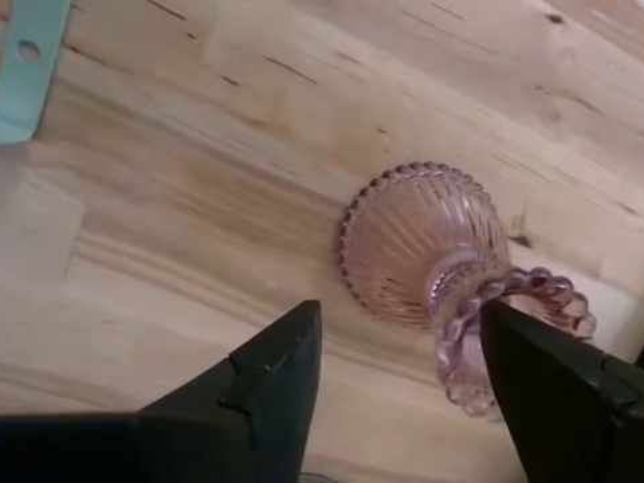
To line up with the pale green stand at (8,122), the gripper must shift left.
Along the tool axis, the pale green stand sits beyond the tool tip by 55mm.
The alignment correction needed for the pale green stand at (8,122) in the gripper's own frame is 133mm left and 42mm up.
